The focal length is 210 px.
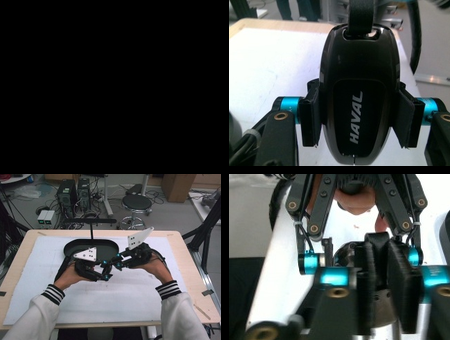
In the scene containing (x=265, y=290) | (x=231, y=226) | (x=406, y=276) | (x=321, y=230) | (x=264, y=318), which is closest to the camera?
(x=406, y=276)

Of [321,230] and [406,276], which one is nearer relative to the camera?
[406,276]

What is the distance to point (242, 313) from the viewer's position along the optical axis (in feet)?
1.501

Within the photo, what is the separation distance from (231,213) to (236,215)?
0.134ft

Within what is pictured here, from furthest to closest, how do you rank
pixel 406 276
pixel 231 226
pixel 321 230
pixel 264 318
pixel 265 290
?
1. pixel 231 226
2. pixel 265 290
3. pixel 264 318
4. pixel 321 230
5. pixel 406 276

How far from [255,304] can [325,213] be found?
204 mm

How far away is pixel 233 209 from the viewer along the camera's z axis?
143.1 centimetres

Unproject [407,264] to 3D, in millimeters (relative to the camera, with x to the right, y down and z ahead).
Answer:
(28, 3, 86)

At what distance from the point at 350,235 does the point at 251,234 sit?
108.2 cm

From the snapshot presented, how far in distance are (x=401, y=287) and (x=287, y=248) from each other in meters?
0.298

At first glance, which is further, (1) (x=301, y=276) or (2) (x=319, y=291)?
(1) (x=301, y=276)

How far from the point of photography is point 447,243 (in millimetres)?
332

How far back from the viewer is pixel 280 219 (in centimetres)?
39.8

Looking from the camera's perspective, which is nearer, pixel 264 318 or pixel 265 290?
pixel 264 318

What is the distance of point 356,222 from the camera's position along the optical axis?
0.391 metres

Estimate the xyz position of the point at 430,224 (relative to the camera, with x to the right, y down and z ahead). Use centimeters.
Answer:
(17.4, -6.2, 38.6)

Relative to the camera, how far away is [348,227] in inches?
15.13

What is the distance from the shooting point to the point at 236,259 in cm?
55.1

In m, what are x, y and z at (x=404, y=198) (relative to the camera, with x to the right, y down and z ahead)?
(0.053, -0.047, 0.166)

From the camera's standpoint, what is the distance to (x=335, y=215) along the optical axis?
1.319ft

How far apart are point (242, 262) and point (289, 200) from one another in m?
0.436

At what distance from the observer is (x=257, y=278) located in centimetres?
50.4
